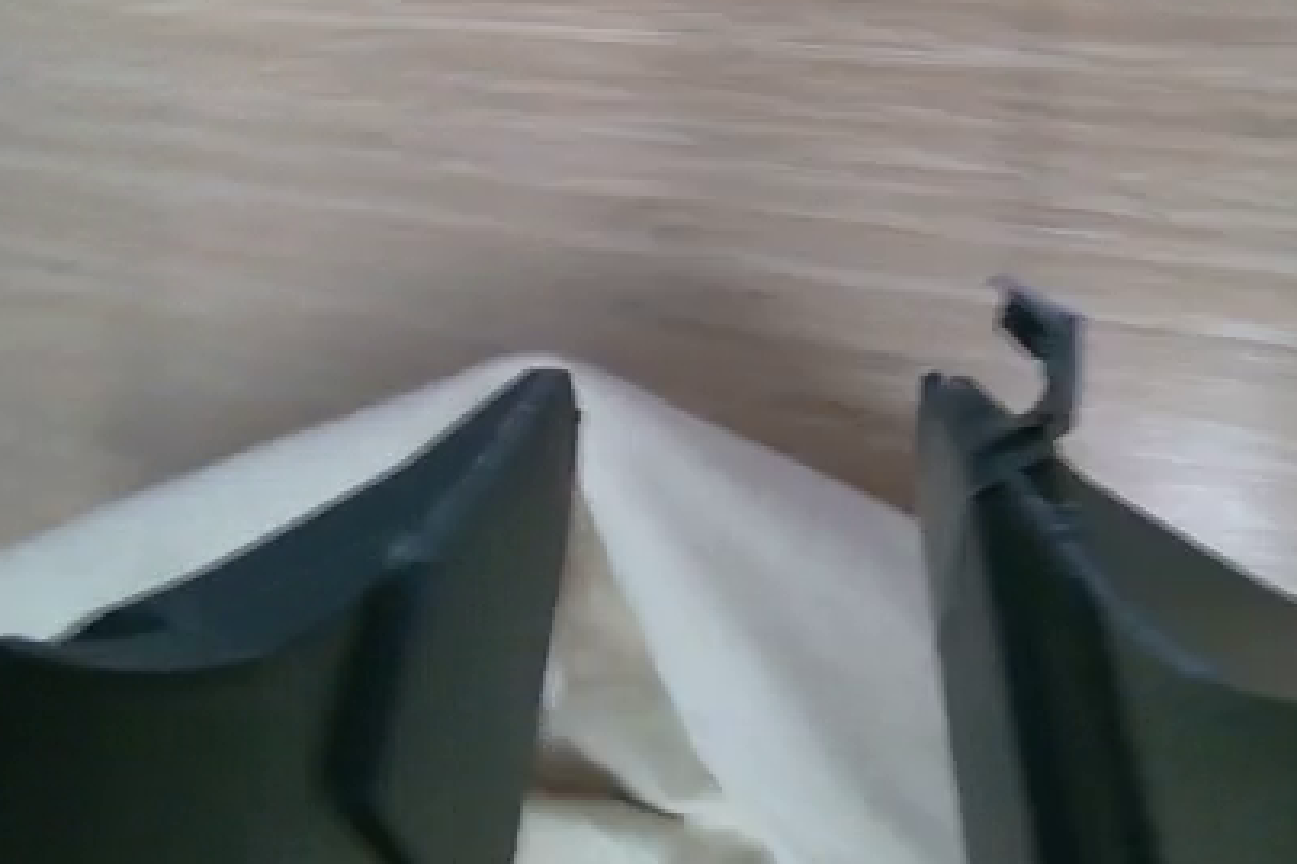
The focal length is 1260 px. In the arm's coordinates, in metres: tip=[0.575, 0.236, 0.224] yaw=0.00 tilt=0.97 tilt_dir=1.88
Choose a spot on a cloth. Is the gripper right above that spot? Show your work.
Cloth: pixel (743, 827)
Going straight down, the gripper lands at: (1058, 334)
Error right in the image ≈ -0.095 m
Error up in the image ≈ -0.150 m
Image right, in the arm's axes = (cos(yaw), sin(yaw)) = (cos(0.00), sin(0.00)) = (1.000, 0.000)
Image up, in the arm's axes = (-sin(yaw), cos(yaw)) = (0.000, 1.000)
Move = error right * image right + error up * image up = -0.095 * (1.000, 0.000) + (-0.150) * (0.000, 1.000) = (-0.095, -0.150) m
Goal = tip + move = (0.575, 0.236) + (-0.095, -0.150) = (0.480, 0.086) m
Length of the move = sqrt((-0.095)^2 + (-0.150)^2) = 0.178 m
Lined up (within 0.02 m)? 0.178 >= 0.02, so no
